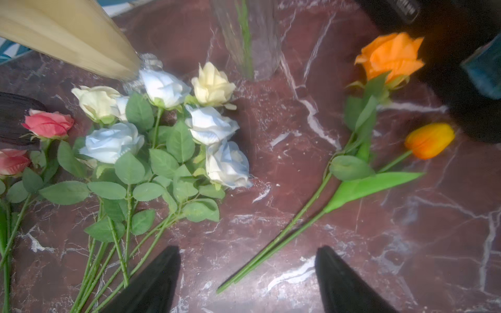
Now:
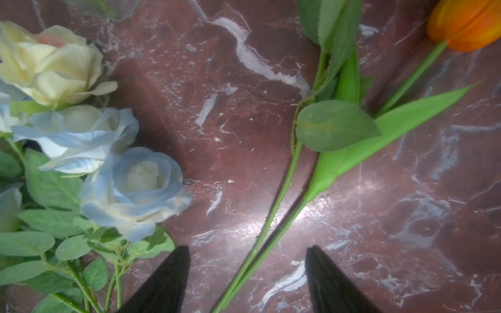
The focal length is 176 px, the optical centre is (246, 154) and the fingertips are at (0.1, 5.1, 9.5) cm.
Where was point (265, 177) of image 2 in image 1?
[301, 189]
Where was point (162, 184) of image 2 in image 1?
[245, 165]
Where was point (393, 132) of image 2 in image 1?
[382, 184]
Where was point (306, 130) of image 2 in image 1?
[336, 168]
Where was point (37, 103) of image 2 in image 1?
[197, 99]
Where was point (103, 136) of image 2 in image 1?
[228, 127]
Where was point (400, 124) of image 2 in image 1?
[385, 181]
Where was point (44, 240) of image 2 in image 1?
[138, 175]
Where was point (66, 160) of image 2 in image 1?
[207, 130]
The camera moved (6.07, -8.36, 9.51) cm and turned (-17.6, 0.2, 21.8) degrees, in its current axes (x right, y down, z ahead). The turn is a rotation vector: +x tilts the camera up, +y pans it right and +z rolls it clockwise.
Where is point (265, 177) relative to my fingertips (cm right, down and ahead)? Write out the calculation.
Match in image 1: (301, 189)
Lens distortion: small
Without the rotation = (301, 189) rotated by (17.6, -0.2, -21.8) degrees = (299, 113)
Shift in y = 113 − 177 = -64 px
Pixels from centre = 113 − 154 = -41 px
Depth = (focal length × move down − pixels from centre × move ahead) / shift = (176 × (-8.36) − (-41) × 9.51) / (-64) = (-1471.36 − (-389.91)) / (-64) = -1081.45 / (-64) = 16.9 cm
Right of the camera = (x − centre x) × depth / focal length = (265 − 246) × 16.9 / 176 = 1.8 cm
Down from the camera = (y − centre y) × depth / focal length = (177 − 154) × 16.9 / 176 = 2.2 cm
From the fingertips = (right, down, depth) − fingertips = (1.8, 2.2, 16.9) − (0.1, 5.1, 9.5) = (1.7, -2.9, 7.4) cm
Is that point where the fingertips would close? no
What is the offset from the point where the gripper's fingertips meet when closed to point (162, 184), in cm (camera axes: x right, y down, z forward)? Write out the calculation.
Match in image 1: (245, 165)
Lens distortion: small
Without the rotation = (245, 165) rotated by (17.6, -0.2, -21.8) degrees = (238, 111)
Shift in x = 238 − 162 = 76 px
Pixels from centre = 238 − 246 = -8 px
Depth = (focal length × move right − pixels from centre × move ahead) / shift = (176 × 6.07 − (-8) × 9.51) / 76 = (1068.32 − (-76.08)) / 76 = 1144.4 / 76 = 15.1 cm
Right of the camera ≈ -7.2 cm
Down from the camera ≈ 2.4 cm
From the fingertips = (right, down, depth) − fingertips = (-7.2, 2.4, 15.1) − (0.1, 5.1, 9.5) = (-7.3, -2.7, 5.6) cm
Is that point where the fingertips would close? no
